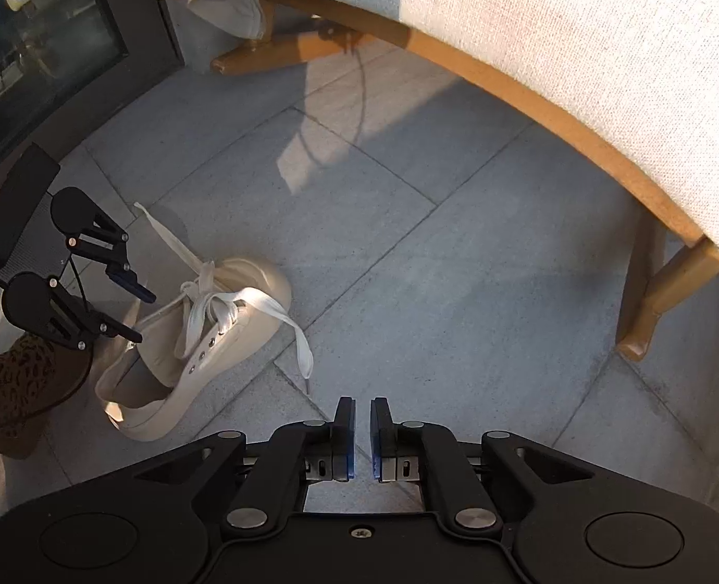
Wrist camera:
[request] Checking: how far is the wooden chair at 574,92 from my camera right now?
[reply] approx. 215 mm
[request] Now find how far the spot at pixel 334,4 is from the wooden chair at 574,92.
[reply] approx. 282 mm
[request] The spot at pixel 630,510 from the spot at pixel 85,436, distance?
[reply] approx. 525 mm
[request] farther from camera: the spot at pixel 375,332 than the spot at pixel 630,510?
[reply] yes
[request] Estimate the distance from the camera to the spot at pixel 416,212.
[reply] approx. 498 mm
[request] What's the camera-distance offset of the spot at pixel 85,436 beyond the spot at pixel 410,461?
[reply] approx. 272 mm
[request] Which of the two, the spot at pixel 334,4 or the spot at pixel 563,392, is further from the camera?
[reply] the spot at pixel 563,392
